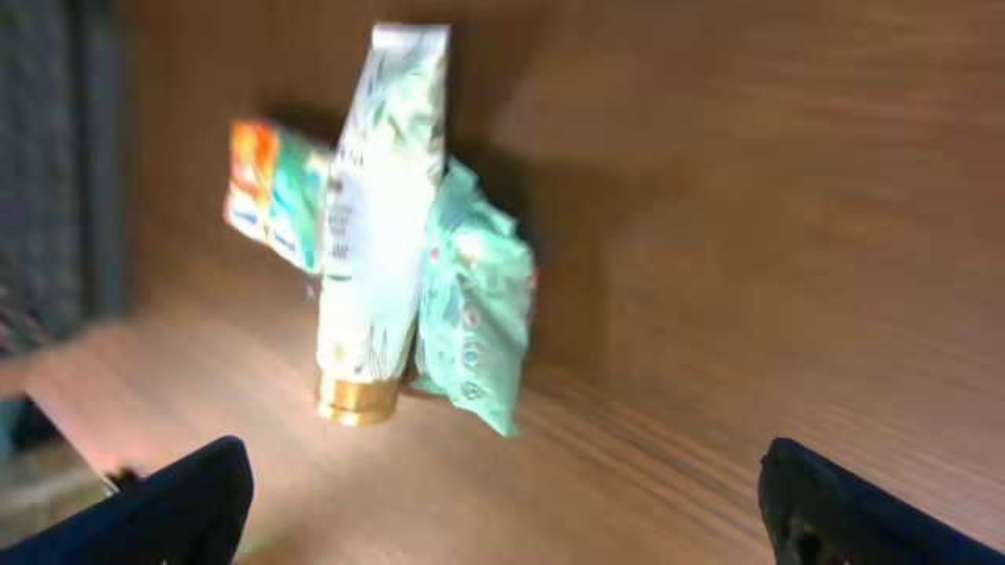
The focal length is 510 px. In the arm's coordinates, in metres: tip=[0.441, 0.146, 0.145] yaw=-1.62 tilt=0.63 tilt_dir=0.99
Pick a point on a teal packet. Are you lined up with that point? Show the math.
Teal packet: pixel (479, 273)
Going straight down, the gripper lands at: (685, 326)
Gap right in the picture ~ -0.079 m
Gap up in the picture ~ 0.021 m
Picture right, in the arm's axes = (cos(yaw), sin(yaw)) = (cos(-1.62), sin(-1.62)) = (-0.049, -0.999)
Picture up, in the arm's axes = (-sin(yaw), cos(yaw)) = (0.999, -0.049)
Move = gap right * picture right + gap up * picture up = -0.079 * (-0.049, -0.999) + 0.021 * (0.999, -0.049) = (0.025, 0.078) m
New position = tip + move = (0.441, 0.146) + (0.025, 0.078) = (0.466, 0.224) m
Distance to move = sqrt(0.025**2 + 0.078**2) = 0.082 m
Lined up (within 0.02 m)? 0.082 >= 0.02, so no
